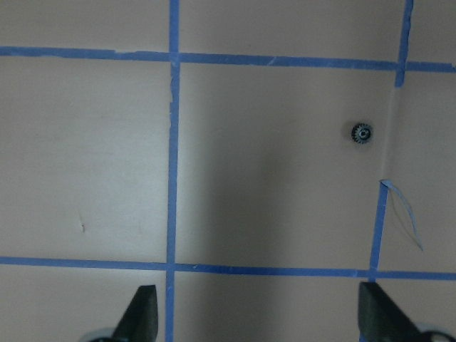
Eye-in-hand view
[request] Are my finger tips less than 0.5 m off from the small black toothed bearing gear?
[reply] Yep.
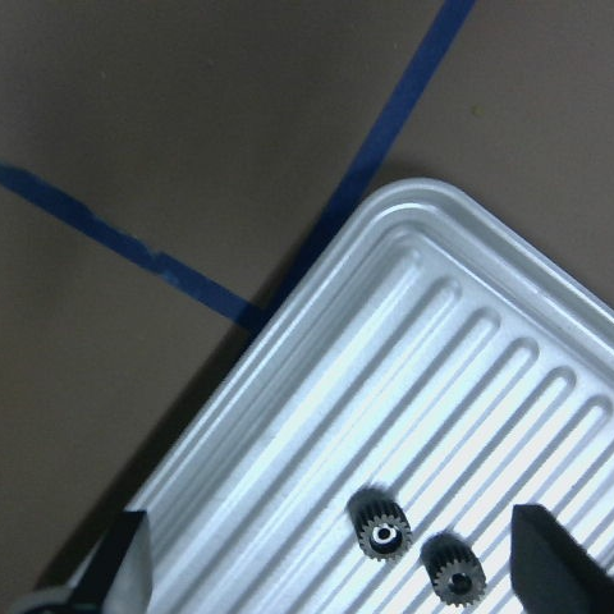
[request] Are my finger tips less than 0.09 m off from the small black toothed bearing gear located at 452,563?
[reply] Nope.
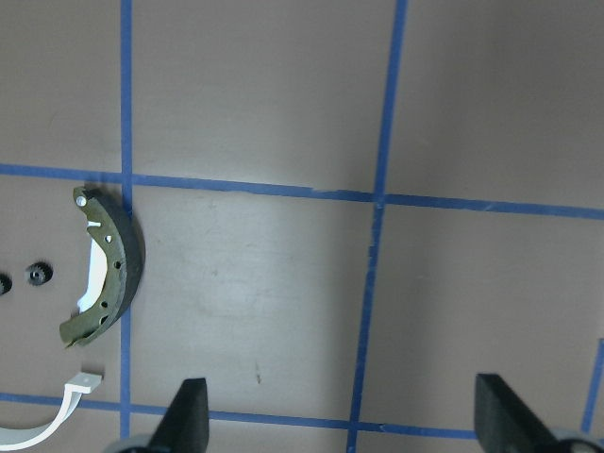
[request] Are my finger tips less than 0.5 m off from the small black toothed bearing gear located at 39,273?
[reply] Yep.
